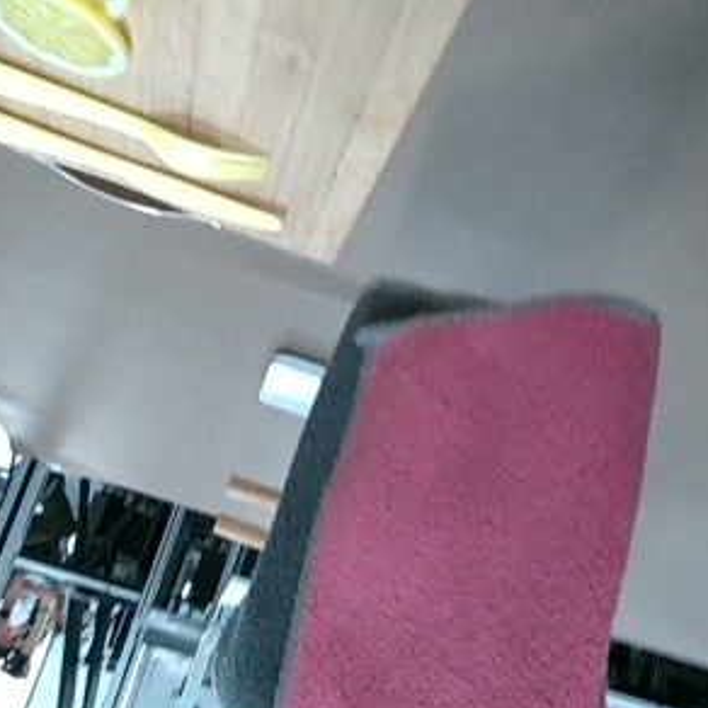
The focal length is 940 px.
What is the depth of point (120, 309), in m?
0.691
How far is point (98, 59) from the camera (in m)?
0.376
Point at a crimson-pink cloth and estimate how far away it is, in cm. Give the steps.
Pixel: (442, 689)
Edges: (307, 564), (613, 602)
Apparent size = √((613 − 307)² + (602 − 564)²) = 308 px
Actual size ≈ 9.1 cm
Depth = focal length × actual size ÷ apparent size = 940 × 9.1 ÷ 308 = 27.8 cm
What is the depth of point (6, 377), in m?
0.979
